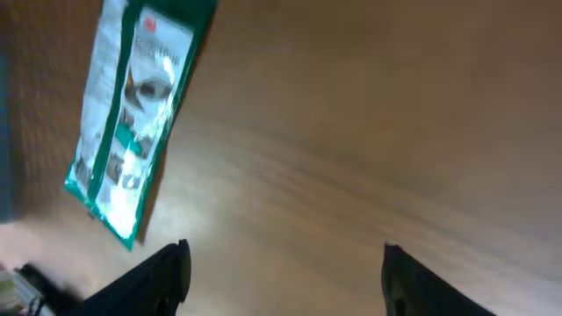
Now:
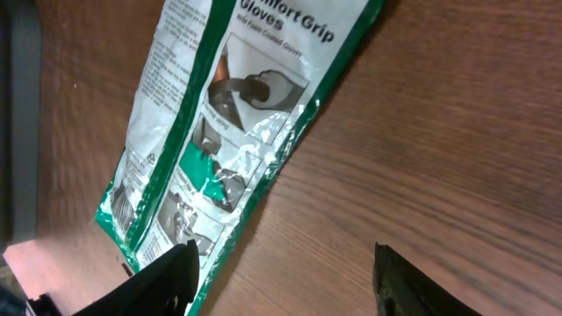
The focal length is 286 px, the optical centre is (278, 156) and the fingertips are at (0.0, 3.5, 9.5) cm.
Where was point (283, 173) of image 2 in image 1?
[171, 136]
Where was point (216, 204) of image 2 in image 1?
[137, 155]
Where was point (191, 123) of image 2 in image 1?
[118, 111]
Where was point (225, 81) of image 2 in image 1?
[132, 85]
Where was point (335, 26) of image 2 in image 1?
[178, 56]
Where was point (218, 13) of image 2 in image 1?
[124, 48]
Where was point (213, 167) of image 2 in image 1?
[133, 134]
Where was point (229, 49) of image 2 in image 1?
[132, 68]
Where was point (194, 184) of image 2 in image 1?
[123, 145]
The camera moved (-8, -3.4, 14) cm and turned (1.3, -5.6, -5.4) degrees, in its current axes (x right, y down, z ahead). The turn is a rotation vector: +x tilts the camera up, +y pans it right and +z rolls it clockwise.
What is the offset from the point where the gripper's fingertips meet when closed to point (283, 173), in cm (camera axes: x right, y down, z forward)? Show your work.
Match in image 1: (171, 136)
Lens distortion: small
Corrected for the turn = (171, 136) rotated by (-1.3, 5.6, 5.4) degrees = (204, 135)
Parallax in x = 204 − 283 = -79 px
Pixels from centre = 204 − 278 = -74 px
Depth = (focal length × move right − pixels from centre × move ahead) / parallax = (286 × (-8) − (-74) × 14) / (-79) = (-2288 − (-1036)) / (-79) = -1252 / (-79) = 15.8 cm
Right of the camera = (x − centre x) × depth / focal length = (283 − 278) × 15.8 / 286 = 0.3 cm
Down from the camera = (y − centre y) × depth / focal length = (173 − 156) × 15.8 / 286 = 0.9 cm
Offset = (right, down, depth) − fingertips = (0.3, 0.9, 15.8) − (0.0, 3.5, 9.5) = (0.3, -2.6, 6.3) cm
Between the fingers? no
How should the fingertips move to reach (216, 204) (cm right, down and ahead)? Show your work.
Match in image 1: (137, 155)
Lens distortion: small
Corrected for the turn = (137, 155) rotated by (-1.3, 5.6, 5.4) degrees = (171, 150)
Parallax in y = 150 − 204 = -54 px
Pixels from centre = 150 − 156 = -6 px
Depth = (focal length × move down − pixels from centre × move ahead) / parallax = (286 × (-3.4) − (-6) × 14) / (-54) = (-972.4 − (-84)) / (-54) = -888.4 / (-54) = 16.5 cm
Right of the camera = (x − centre x) × depth / focal length = (216 − 278) × 16.5 / 286 = -3.6 cm
Down from the camera = (y − centre y) × depth / focal length = (204 − 156) × 16.5 / 286 = 2.8 cm
Offset = (right, down, depth) − fingertips = (-3.6, 2.8, 16.5) − (0.0, 3.5, 9.5) = (-3.6, -0.7, 7.0) cm
Between the fingers? no
